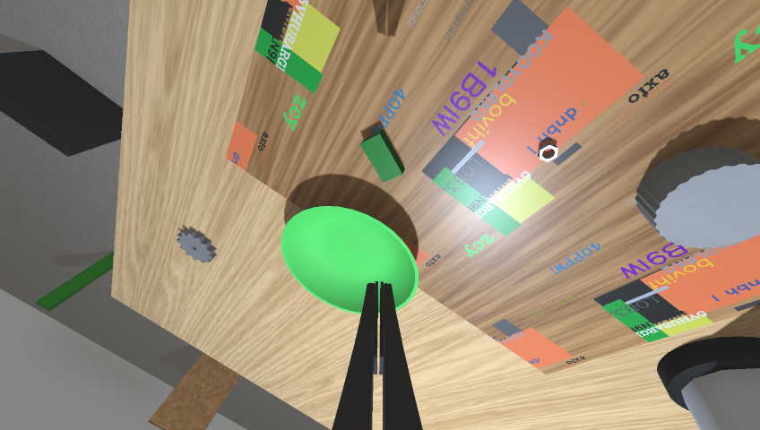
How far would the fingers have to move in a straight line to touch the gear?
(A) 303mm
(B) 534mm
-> A
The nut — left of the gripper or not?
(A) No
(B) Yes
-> A
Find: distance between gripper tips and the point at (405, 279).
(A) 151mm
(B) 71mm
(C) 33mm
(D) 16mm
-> A
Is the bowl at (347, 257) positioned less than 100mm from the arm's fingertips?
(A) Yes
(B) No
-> B
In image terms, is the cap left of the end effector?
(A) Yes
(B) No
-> B
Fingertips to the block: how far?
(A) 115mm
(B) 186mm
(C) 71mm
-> A
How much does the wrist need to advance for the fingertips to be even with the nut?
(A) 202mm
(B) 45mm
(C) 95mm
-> C
